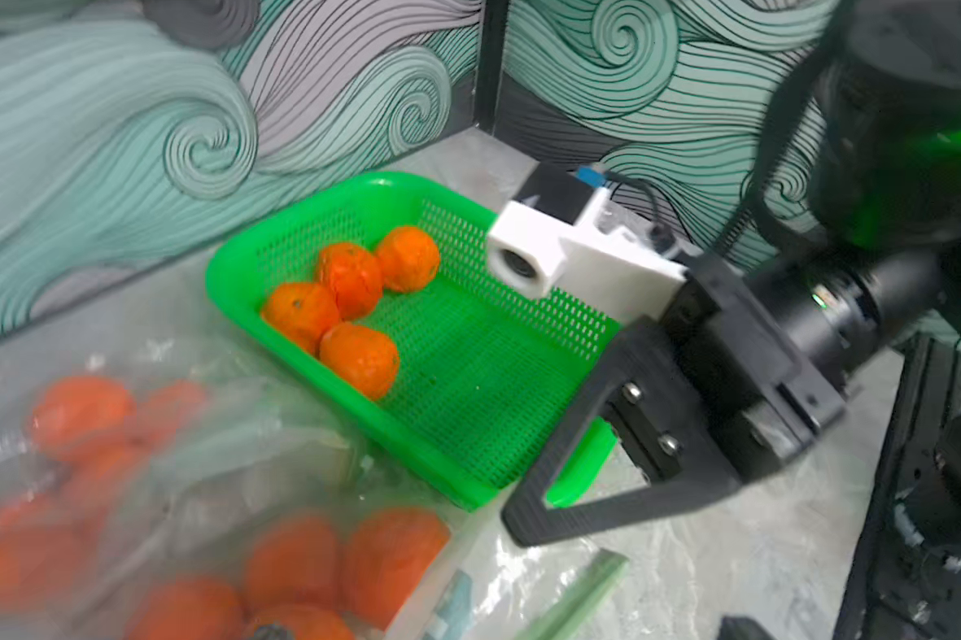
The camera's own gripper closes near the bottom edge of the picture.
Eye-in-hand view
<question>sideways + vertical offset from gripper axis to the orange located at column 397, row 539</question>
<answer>Left 2.9in; down 7.9in</answer>
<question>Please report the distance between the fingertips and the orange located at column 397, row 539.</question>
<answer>About 11.8in</answer>
